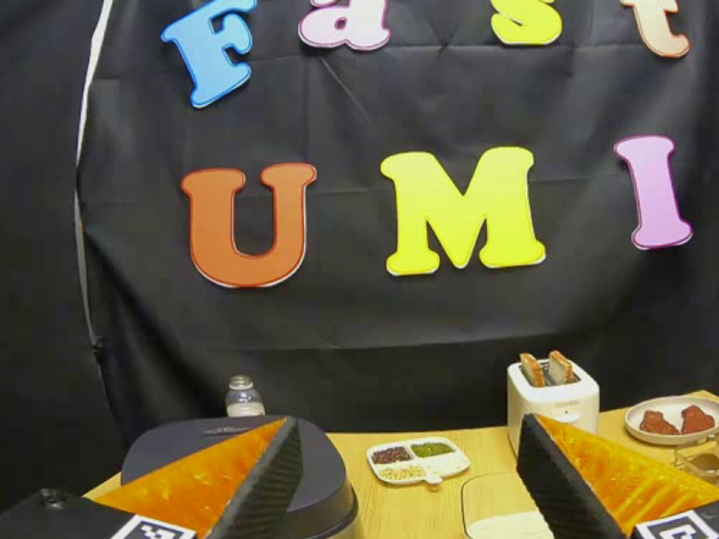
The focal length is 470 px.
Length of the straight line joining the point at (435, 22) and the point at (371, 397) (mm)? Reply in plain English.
A straight line from the point at (435, 22) to the point at (371, 397) would be 942 mm long.
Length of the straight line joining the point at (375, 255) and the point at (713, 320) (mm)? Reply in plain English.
A straight line from the point at (375, 255) to the point at (713, 320) would be 764 mm long.
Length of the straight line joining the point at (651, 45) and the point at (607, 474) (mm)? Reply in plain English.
A straight line from the point at (651, 45) to the point at (607, 474) would be 1161 mm long.
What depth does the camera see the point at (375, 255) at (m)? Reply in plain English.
Measured from the camera, the point at (375, 255) is 0.913 m away.
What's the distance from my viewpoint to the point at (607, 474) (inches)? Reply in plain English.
The point at (607, 474) sits 3.8 in from the camera.
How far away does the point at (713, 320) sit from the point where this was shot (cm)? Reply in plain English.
From the lens, the point at (713, 320) is about 78.3 cm away.
